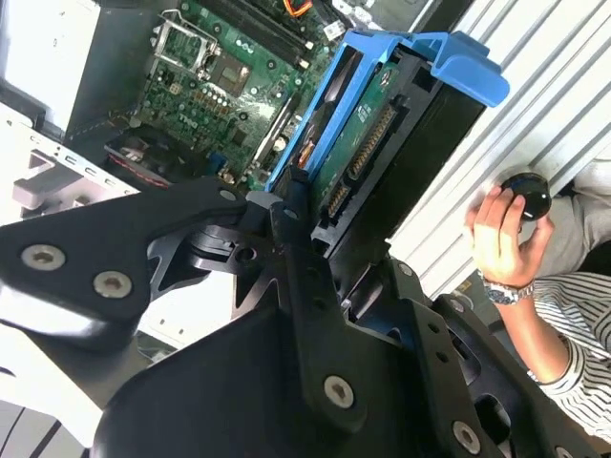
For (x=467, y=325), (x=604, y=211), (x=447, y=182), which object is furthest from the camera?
(x=604, y=211)

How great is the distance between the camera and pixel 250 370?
0.223ft

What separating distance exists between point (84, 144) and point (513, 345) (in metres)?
0.745

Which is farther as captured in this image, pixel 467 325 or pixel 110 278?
pixel 467 325

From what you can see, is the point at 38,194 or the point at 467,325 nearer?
the point at 467,325

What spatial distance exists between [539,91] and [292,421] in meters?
0.532

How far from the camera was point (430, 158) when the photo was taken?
0.112m

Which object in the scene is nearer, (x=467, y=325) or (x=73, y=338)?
(x=73, y=338)

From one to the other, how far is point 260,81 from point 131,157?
183mm

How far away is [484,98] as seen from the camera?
0.099 m

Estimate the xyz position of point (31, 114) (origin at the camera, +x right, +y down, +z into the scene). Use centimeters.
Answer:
(-26.6, -11.1, 36.7)

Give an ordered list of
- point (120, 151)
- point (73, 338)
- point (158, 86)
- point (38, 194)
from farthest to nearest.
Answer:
point (158, 86) → point (38, 194) → point (120, 151) → point (73, 338)

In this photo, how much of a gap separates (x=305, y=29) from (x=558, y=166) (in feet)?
1.224

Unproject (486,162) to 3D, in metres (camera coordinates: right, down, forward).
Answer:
(0.247, -0.087, 0.509)

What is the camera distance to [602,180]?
2.365 feet

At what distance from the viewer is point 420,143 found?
0.110 m

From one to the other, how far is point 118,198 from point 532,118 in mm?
528

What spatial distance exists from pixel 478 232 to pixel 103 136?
0.483 meters

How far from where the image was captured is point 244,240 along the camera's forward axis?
0.113m

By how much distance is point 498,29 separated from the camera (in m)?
0.434

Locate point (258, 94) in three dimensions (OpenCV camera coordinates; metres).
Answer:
(-0.058, -0.168, 0.481)

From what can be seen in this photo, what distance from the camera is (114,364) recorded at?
65mm

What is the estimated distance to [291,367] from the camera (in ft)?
0.219
